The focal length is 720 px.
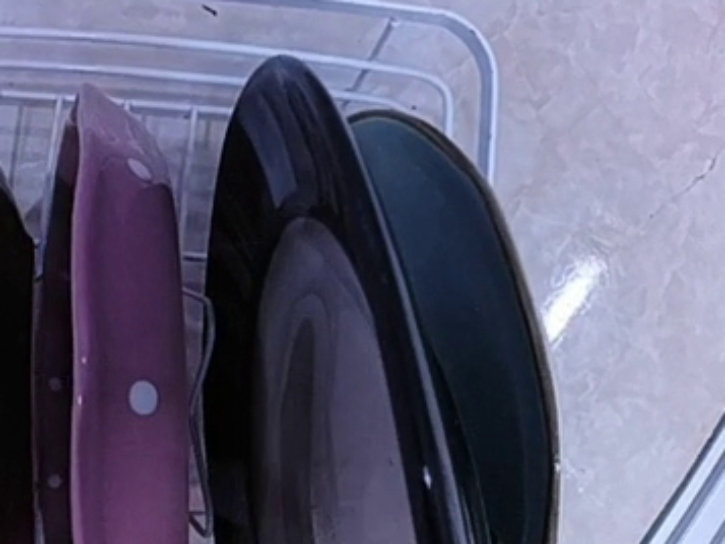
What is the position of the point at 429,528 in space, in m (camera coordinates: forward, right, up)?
(0.082, 0.007, -0.031)

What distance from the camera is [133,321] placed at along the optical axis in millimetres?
136

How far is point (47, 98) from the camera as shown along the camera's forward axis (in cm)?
30.1

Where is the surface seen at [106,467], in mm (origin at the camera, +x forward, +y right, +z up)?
(125, -48, -36)

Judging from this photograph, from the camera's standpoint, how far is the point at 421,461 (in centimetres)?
8.4

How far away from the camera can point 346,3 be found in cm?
32.8

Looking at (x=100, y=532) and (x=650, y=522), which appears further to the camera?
(x=650, y=522)

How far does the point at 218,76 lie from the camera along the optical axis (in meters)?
0.317

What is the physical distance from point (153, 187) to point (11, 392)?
0.225 ft

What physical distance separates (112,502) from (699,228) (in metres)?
0.341

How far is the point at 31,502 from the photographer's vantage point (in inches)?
7.09

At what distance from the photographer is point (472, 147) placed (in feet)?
1.111

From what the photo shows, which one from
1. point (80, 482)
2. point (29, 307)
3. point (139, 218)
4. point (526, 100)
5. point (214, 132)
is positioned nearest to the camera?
point (80, 482)

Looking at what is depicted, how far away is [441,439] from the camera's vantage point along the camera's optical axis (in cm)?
8.4

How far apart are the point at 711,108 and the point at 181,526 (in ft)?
1.186

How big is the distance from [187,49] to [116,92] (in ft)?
0.125

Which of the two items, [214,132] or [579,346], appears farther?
[579,346]
